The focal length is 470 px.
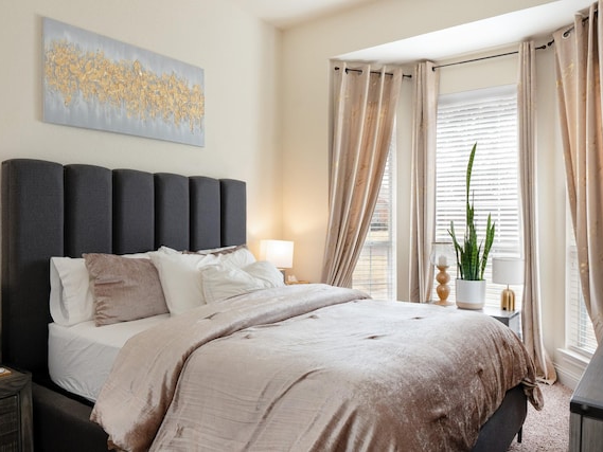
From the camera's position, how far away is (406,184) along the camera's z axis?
4256 millimetres

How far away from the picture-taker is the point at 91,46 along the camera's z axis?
2.85 metres

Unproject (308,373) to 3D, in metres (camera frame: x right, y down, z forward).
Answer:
(0.02, 0.49, 1.55)

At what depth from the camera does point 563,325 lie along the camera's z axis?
3556mm

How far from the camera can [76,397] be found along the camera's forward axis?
2.24 m

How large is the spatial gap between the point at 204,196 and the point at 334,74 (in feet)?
5.74

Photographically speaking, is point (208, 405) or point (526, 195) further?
point (526, 195)

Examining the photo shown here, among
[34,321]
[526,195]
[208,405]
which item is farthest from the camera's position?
[526,195]

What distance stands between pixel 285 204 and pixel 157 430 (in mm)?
2955

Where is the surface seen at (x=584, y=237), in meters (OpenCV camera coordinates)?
(1.92, 0.08, 3.14)

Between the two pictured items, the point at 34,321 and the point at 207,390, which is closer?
the point at 207,390

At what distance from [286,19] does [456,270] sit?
2.70 metres

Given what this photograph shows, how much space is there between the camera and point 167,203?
10.4 feet

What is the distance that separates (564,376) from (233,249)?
2.63m

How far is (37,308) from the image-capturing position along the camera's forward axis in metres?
2.47

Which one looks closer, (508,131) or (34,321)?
(34,321)

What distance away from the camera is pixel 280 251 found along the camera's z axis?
13.1ft

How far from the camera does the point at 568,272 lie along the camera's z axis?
354 centimetres

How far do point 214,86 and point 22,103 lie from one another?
1.51 meters

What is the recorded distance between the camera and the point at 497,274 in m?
3.40

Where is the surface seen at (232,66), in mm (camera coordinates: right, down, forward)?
(-575, -1338, 3913)

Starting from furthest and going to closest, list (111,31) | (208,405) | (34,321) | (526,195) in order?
(526,195)
(111,31)
(34,321)
(208,405)

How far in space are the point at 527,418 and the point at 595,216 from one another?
4.50 ft
